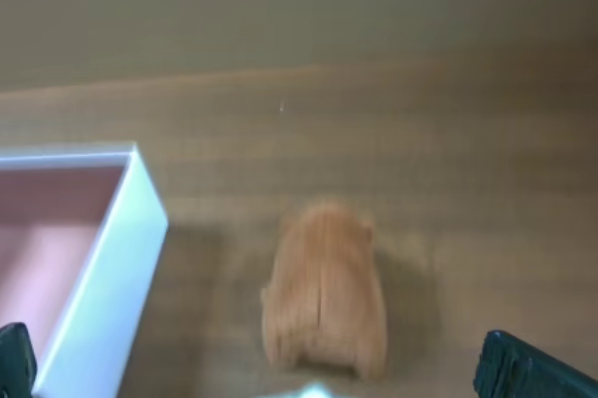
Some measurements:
Should the end effector go left or right so it's aligned with the brown plush toy?
A: right
B: left
Answer:
A
Along the tool's pointing axis, how far past the tip is the brown plush toy?
A: 0.072 metres
B: 0.036 metres
C: 0.291 metres
D: 0.145 metres
Answer:
D
